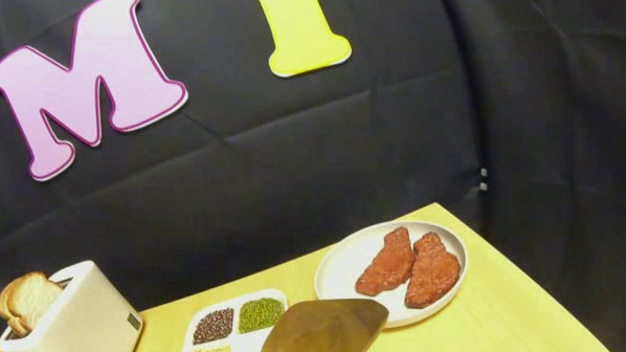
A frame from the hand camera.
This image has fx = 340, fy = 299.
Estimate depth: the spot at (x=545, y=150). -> 63.2 cm.
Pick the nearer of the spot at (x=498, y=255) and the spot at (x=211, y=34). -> The spot at (x=498, y=255).
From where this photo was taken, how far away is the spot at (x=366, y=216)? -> 72.9 cm.
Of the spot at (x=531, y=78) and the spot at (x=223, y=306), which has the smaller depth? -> The spot at (x=223, y=306).
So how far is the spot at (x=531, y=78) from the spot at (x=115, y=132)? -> 85.5 cm.
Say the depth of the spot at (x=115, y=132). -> 53.2 cm.
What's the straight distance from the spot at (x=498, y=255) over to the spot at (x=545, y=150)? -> 42.7 cm.
